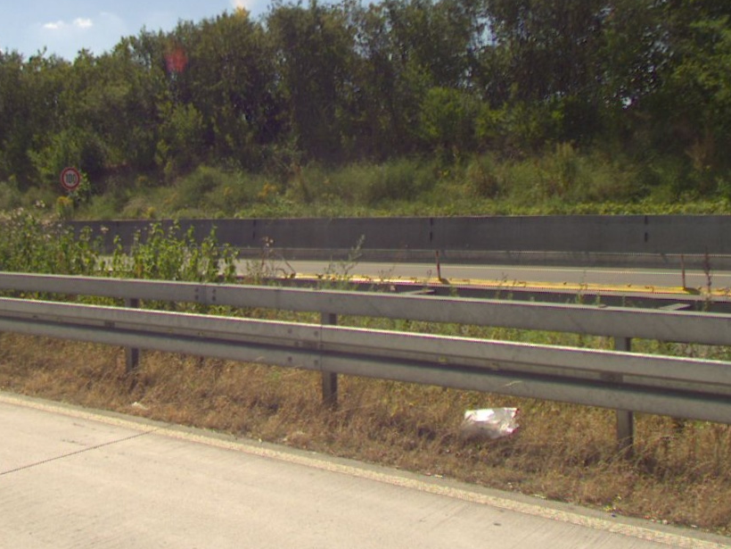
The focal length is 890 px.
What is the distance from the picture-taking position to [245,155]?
27955 mm

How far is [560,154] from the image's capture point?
22093 mm

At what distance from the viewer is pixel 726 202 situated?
19.8 m

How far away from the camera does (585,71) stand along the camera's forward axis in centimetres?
2692

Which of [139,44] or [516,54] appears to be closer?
[516,54]

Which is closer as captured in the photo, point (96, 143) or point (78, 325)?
point (78, 325)

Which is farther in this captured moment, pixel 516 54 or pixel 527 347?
pixel 516 54

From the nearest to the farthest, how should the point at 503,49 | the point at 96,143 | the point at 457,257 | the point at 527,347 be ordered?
the point at 527,347, the point at 457,257, the point at 503,49, the point at 96,143

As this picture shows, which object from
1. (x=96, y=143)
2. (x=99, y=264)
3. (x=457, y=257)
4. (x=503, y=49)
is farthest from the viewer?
(x=96, y=143)

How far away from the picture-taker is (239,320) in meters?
7.95

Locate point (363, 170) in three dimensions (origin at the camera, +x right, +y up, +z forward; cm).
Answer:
(-10, 284, 2536)

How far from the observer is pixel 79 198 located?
29.5m

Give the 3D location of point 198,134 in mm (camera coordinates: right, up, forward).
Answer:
(-5560, 4521, 29059)

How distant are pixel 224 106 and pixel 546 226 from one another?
1222 cm

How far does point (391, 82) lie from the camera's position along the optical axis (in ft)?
85.0

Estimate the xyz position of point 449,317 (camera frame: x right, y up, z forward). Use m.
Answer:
(0.52, -0.26, 5.92)

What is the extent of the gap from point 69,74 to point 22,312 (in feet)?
89.5

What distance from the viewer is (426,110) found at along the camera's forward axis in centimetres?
2529

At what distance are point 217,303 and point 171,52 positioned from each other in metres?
25.5

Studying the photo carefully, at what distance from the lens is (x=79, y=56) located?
2944cm

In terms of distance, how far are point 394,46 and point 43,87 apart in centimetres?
1586

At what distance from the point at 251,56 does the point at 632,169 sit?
42.0 ft

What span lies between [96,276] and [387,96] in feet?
59.0
